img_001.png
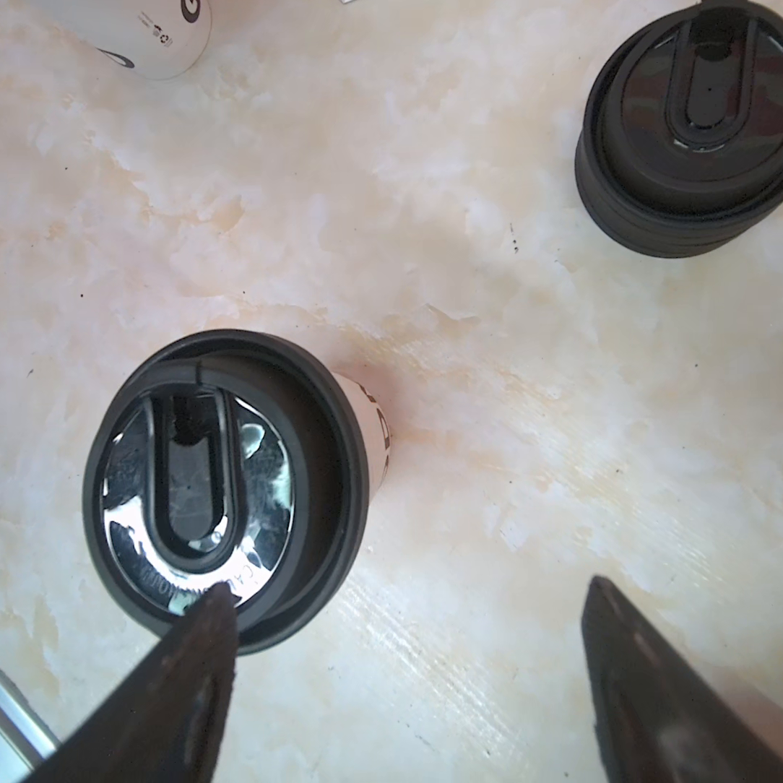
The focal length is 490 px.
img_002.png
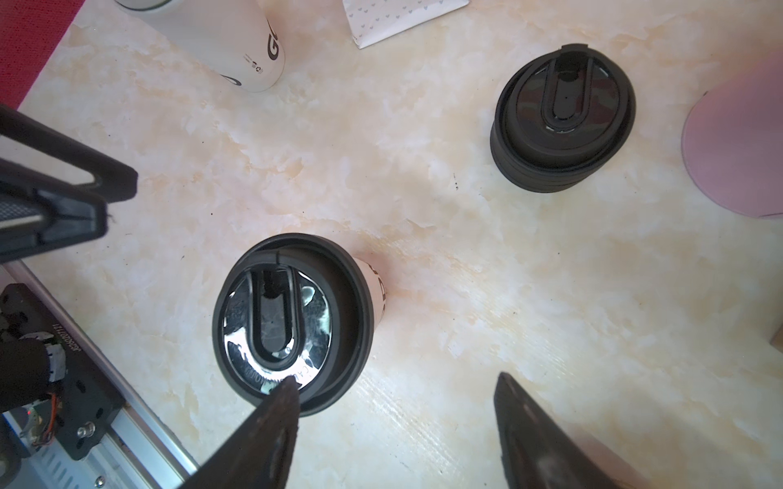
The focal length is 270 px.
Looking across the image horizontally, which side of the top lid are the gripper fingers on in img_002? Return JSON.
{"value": "left"}
